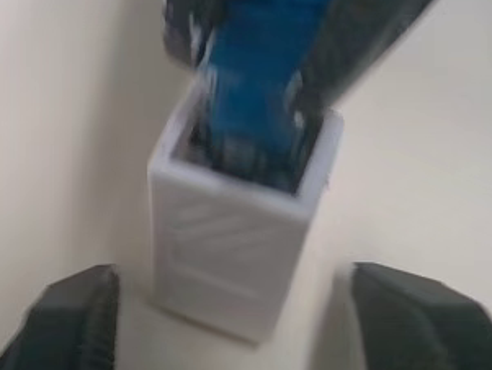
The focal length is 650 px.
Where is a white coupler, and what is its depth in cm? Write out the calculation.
Position in the image: (239, 233)
Edge pixels: (147, 175), (307, 233)
Apparent size = √((307 - 147)² + (233 - 175)²) = 170 px
Actual size ≈ 2.0 cm
Distance from the camera = focal length × actual size / apparent size = 650 × 2.0 / 170 = 7.6 cm
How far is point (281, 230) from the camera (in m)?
0.077
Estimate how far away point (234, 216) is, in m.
0.079
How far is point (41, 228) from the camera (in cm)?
10.9
